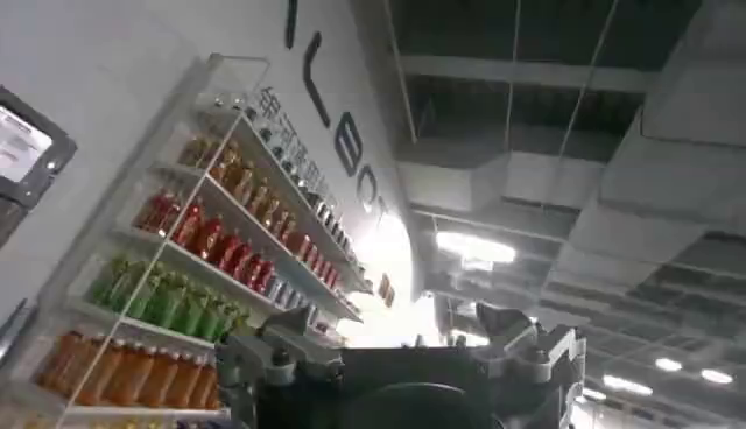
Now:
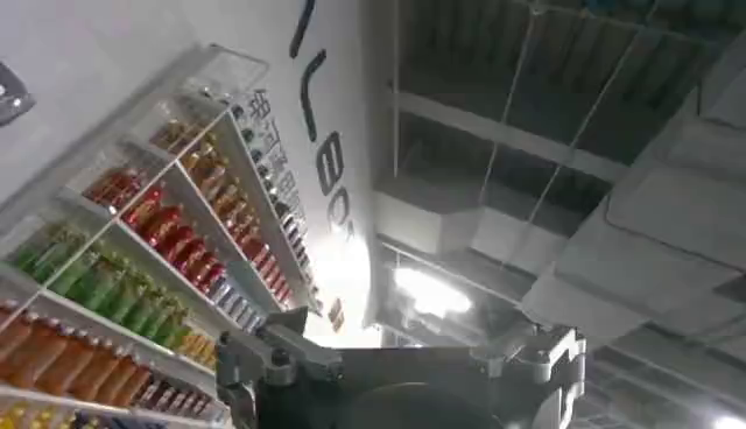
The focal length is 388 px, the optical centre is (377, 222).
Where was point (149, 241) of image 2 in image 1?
[201, 255]
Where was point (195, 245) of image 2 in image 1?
[241, 250]
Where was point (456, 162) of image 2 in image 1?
[473, 113]
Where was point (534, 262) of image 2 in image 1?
[574, 196]
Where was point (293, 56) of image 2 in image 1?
[289, 47]
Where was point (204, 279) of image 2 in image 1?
[257, 280]
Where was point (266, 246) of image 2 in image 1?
[306, 238]
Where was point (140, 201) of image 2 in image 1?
[184, 219]
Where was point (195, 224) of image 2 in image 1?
[237, 230]
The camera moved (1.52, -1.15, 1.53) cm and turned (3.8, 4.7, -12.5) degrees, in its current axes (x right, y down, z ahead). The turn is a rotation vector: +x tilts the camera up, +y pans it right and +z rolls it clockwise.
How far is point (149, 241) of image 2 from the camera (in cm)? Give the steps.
Match in image 1: (201, 255)
Lens distortion: small
Corrected for the turn = (201, 255) rotated by (-3.8, -4.7, 12.5) degrees = (154, 238)
Shift in x = 154 - 149 = 5 px, too small to triangulate
Depth: about 174.4 cm
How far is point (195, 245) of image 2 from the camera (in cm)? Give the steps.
Match in image 1: (241, 250)
Lens distortion: small
Corrected for the turn = (241, 250) rotated by (-3.8, -4.7, 12.5) degrees = (198, 242)
Shift in x = 198 - 195 = 3 px, too small to triangulate
Depth: about 209.9 cm
